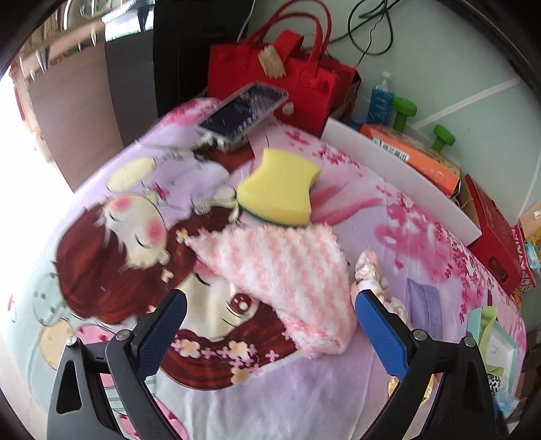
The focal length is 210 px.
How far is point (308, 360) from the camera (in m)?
0.154
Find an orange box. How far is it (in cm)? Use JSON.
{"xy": [444, 173], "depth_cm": 27.4}
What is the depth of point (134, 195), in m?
0.190
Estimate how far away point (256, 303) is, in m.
0.177
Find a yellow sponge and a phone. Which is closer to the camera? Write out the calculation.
Yellow sponge: pixel (275, 194), depth ≈ 20.4 cm
Phone: pixel (245, 109), depth ≈ 28.5 cm
Depths: 20.4 < 28.5
Closer: yellow sponge
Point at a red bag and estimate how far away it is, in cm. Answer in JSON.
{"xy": [316, 81], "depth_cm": 28.0}
